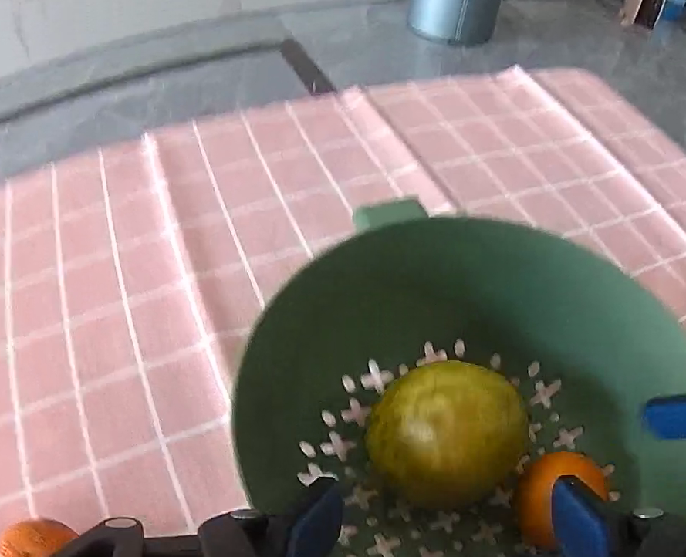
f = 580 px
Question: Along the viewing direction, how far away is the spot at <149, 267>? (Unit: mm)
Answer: That's 335 millimeters.

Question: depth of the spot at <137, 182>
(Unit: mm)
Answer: The camera is 385 millimeters from the spot at <137, 182>.

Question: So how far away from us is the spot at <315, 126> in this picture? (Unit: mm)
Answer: That's 434 millimeters.

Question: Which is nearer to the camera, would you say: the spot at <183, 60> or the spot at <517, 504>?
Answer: The spot at <517, 504> is closer.

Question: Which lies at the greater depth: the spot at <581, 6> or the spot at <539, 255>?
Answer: It's the spot at <581, 6>.

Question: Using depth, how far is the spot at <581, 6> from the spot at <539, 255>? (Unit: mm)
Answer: That's roughly 1968 millimeters.

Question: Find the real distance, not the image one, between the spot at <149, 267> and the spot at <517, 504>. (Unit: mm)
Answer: Straight line: 244 millimeters.

